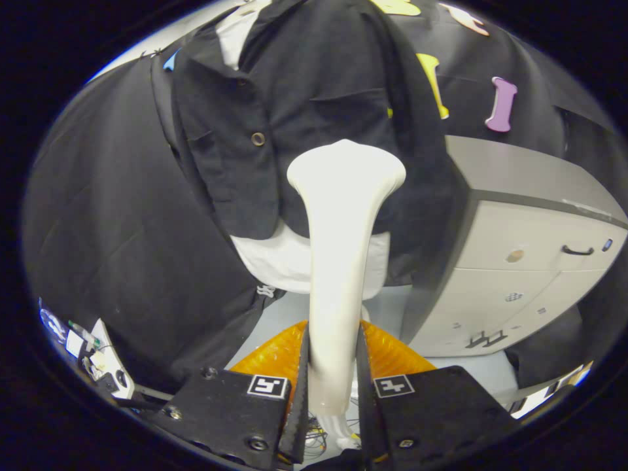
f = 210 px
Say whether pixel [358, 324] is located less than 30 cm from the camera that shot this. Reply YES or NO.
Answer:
YES
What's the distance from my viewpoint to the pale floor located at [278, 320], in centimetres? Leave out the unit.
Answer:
128.8
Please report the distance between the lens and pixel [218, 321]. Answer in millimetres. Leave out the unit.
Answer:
1162
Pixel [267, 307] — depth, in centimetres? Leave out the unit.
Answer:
141.9
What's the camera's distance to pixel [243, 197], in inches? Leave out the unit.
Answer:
13.6
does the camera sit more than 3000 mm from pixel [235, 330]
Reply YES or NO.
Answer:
NO
